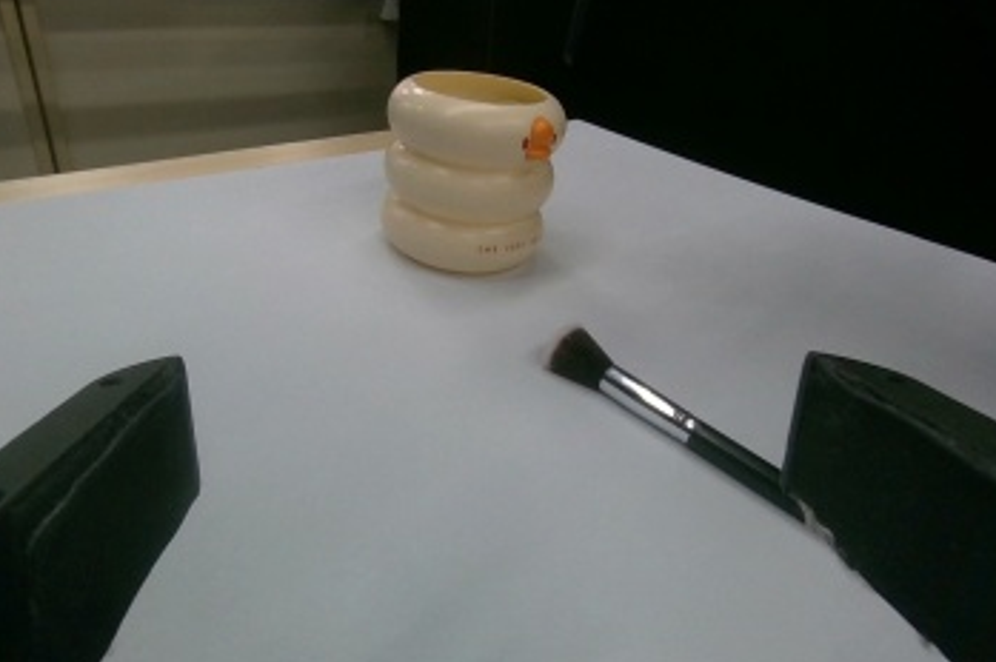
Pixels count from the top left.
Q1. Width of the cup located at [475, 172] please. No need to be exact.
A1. 9 cm, roughly.

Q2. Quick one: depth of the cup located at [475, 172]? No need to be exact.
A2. Around 33 cm.

